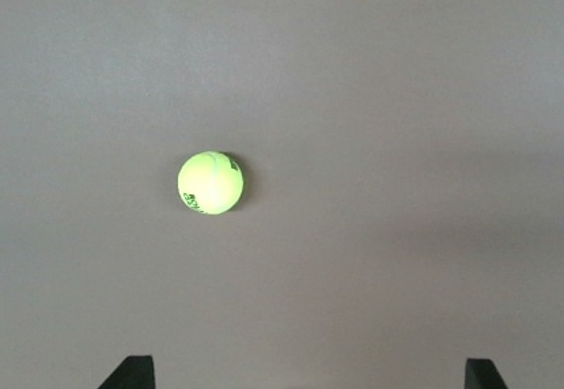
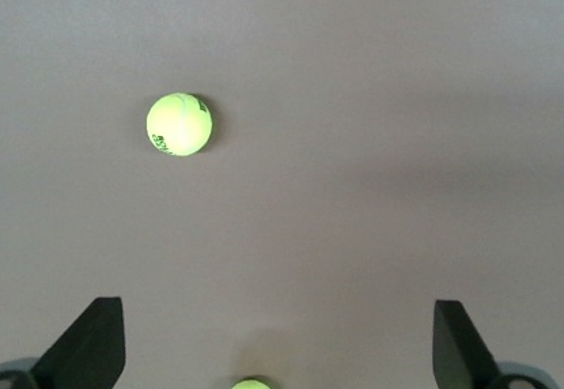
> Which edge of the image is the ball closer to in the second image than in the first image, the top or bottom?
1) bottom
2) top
2) top
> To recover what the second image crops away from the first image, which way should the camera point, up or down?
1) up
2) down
1) up
